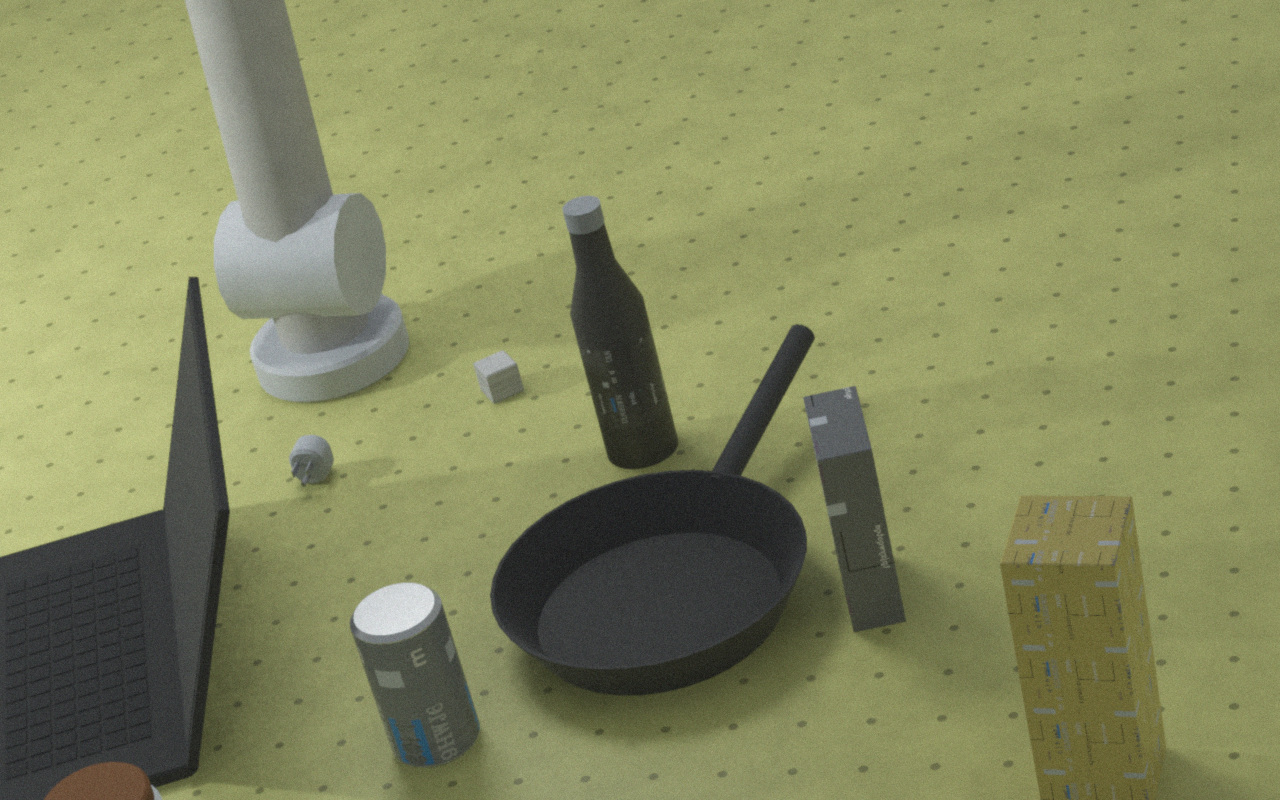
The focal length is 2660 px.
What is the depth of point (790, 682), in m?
1.89
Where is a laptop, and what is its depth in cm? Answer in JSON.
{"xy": [121, 617], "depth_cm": 211.7}
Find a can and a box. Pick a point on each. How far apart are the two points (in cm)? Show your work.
Can: pixel (415, 675), depth: about 184.8 cm
Box: pixel (855, 508), depth: about 186.5 cm
Gap in the image plane: about 32.8 cm
Depth gap = 186.5 - 184.8 = 1.7 cm
Distance = sqrt(gap in the image plane^2 + depth gap^2) = sqrt(32.8^2 + 1.7^2) = 32.8 cm
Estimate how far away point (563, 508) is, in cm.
205.8
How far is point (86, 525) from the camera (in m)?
2.27
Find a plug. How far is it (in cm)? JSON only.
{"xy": [311, 459], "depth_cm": 222.7}
